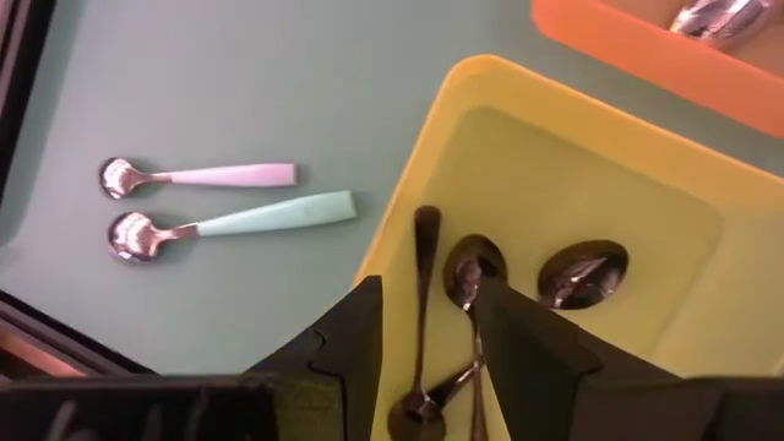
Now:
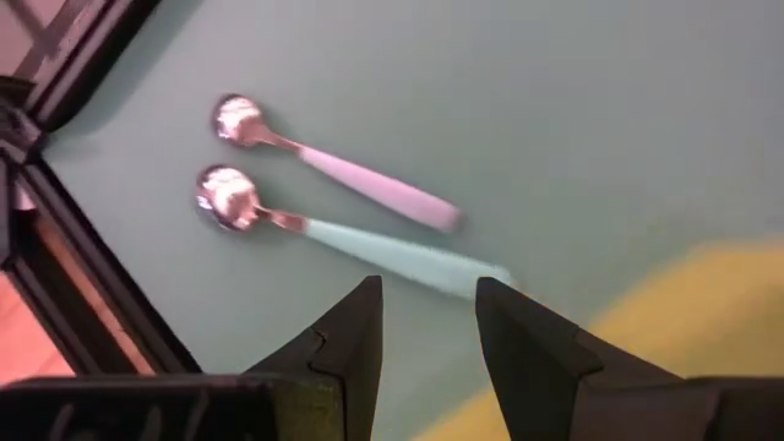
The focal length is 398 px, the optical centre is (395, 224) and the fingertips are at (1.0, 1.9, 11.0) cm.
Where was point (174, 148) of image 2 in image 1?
[81, 222]
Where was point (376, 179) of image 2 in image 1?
[230, 171]
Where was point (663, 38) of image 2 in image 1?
out of view
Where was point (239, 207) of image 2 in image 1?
[148, 241]
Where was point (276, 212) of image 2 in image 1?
[172, 230]
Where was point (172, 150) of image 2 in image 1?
[79, 224]
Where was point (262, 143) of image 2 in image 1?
[141, 184]
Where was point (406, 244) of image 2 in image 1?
[271, 205]
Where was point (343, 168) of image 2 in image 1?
[204, 175]
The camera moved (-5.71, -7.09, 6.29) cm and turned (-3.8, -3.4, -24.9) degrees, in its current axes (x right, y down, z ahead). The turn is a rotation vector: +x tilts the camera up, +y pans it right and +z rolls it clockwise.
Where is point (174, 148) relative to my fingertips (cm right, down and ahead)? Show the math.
In image 1: (81, 222)
Lens distortion: small
Corrected for the turn = (81, 222) rotated by (3.8, 3.4, 24.9) degrees = (147, 74)
Shift in y = 74 - 148 = -74 px
Pixels from centre = 74 - 224 = -150 px
Depth = (focal length * move down - pixels from centre * move ahead) / shift = (398 * (-7.09) - (-150) * 6.29) / (-74) = (-2821.82 - (-943.5)) / (-74) = -1878.32 / (-74) = 25.4 cm
Right of the camera = (x - centre x) * depth / focal length = (174 - 395) * 25.4 / 398 = -14.1 cm
Down from the camera = (y - centre y) * depth / focal length = (148 - 224) * 25.4 / 398 = -4.9 cm
From the fingertips = (right, down, depth) - fingertips = (-14.1, -4.9, 25.4) - (1.0, 1.9, 11.0) = (-15.1, -6.8, 14.4) cm
Would the fingertips close on that exact spot? no
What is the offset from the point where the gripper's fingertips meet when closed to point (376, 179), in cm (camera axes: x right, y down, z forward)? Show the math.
In image 1: (230, 171)
Lens distortion: small
Corrected for the turn = (230, 171) rotated by (3.8, 3.4, 24.9) degrees = (297, 86)
Shift in y = 86 - 179 = -93 px
Pixels from centre = 86 - 224 = -138 px
Depth = (focal length * move down - pixels from centre * move ahead) / shift = (398 * (-7.09) - (-138) * 6.29) / (-93) = (-2821.82 - (-868.02)) / (-93) = -1953.8 / (-93) = 21.0 cm
Right of the camera = (x - centre x) * depth / focal length = (376 - 395) * 21.0 / 398 = -1.0 cm
Down from the camera = (y - centre y) * depth / focal length = (179 - 224) * 21.0 / 398 = -2.4 cm
From the fingertips = (right, down, depth) - fingertips = (-1.0, -2.4, 21.0) - (1.0, 1.9, 11.0) = (-2.0, -4.3, 10.0) cm
Would the fingertips close on that exact spot? no
